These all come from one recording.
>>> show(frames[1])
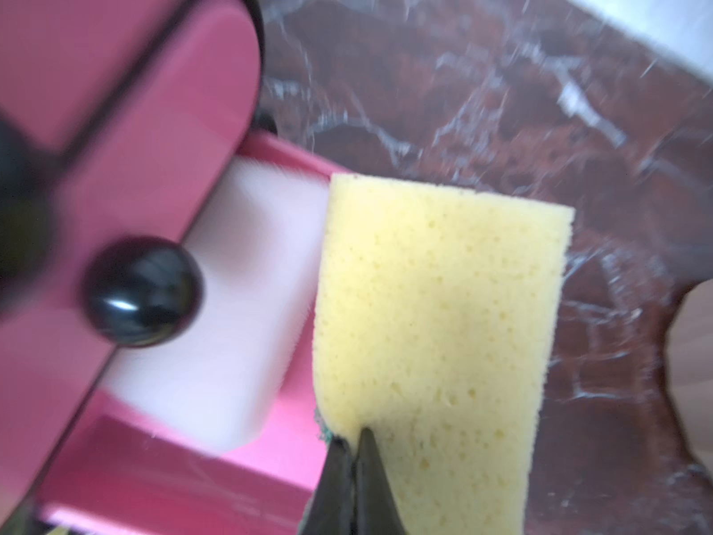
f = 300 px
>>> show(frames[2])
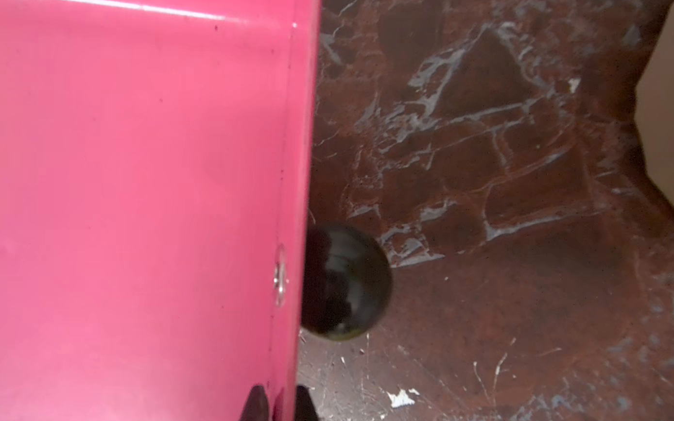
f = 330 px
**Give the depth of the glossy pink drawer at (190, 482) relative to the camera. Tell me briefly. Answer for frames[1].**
Estimated at 14.0 centimetres.

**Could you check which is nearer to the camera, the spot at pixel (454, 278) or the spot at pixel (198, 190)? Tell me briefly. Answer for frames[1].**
It's the spot at pixel (454, 278).

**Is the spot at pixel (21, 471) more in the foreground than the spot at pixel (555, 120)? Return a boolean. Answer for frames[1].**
true

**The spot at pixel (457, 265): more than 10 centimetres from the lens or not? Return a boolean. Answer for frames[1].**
false

